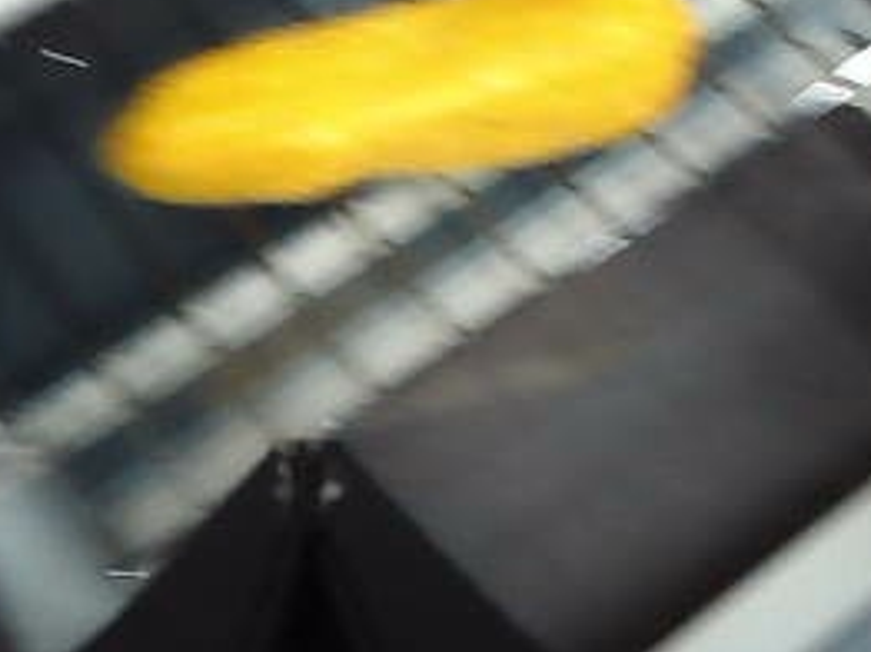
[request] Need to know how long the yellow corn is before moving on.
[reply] 13.9cm.
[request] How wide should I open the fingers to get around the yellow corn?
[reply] 3.9cm.
